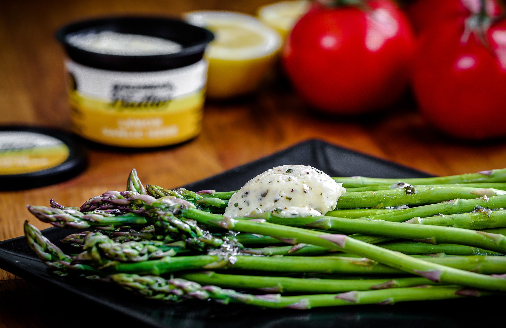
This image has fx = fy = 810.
Prompt: Of the two, the yellow label on tub located at 137,105 and the lemon wedge located at 235,51, which one is farther back?
Response: The lemon wedge

Prompt: Of the two, the asparagus spear located at 283,301 and pixel 87,184, which one is farther back?
Response: Pixel 87,184

Prompt: Of the two, pixel 389,197 and pixel 268,39, which one is farther back?
Response: Pixel 268,39

Prompt: Estimate depth: pixel 134,236. Report lengths in centimetres. Roughly is fine.
Response: 34cm

